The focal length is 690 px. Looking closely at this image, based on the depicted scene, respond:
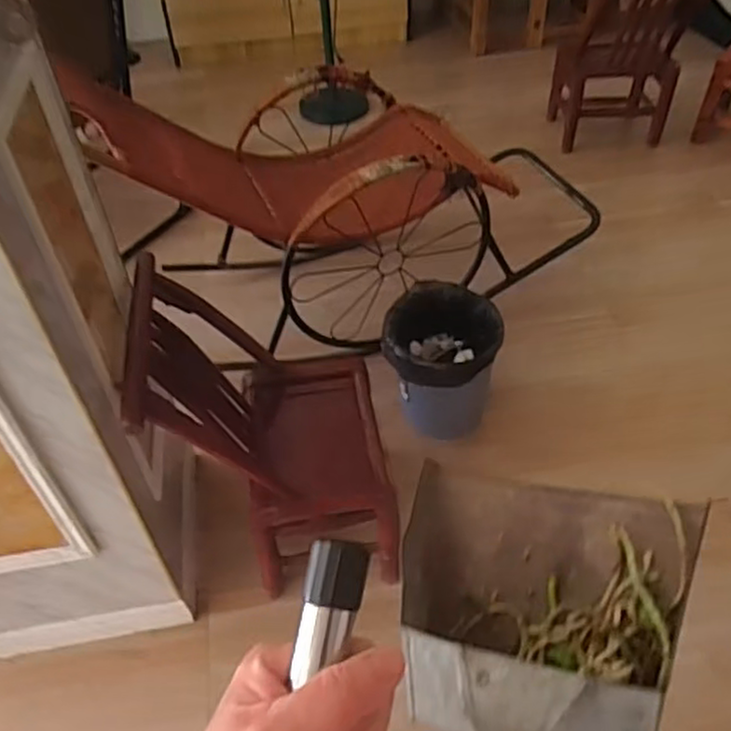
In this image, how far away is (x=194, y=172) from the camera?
1558 mm

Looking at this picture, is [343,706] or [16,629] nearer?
[343,706]

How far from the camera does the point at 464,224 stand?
1.726 m

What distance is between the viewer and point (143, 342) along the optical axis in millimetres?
1102

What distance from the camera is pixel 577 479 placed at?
1.587 m

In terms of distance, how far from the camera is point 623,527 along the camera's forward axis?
805mm

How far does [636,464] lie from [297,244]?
0.922 metres

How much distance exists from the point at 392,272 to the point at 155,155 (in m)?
0.613

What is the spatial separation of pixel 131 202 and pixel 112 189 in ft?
0.180

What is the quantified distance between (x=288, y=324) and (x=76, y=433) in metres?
0.791

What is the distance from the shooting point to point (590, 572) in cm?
81.1

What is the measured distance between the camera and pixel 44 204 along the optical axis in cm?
99.2

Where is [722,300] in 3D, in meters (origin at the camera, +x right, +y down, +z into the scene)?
(0.981, -0.178, 1.905)

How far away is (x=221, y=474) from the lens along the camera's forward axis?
162.9cm

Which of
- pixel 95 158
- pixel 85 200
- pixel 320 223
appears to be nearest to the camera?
pixel 85 200

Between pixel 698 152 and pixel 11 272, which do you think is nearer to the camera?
pixel 11 272

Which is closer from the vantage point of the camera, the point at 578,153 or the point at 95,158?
the point at 95,158

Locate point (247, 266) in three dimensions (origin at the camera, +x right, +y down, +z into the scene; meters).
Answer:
(-0.355, -0.299, 2.084)

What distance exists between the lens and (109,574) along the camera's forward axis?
48.39 inches

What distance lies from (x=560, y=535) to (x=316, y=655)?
25.11 inches

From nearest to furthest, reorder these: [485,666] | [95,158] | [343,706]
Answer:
[343,706]
[485,666]
[95,158]

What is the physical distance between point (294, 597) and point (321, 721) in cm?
123.3

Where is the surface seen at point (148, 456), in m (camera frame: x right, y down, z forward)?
(-0.408, 0.171, 1.303)
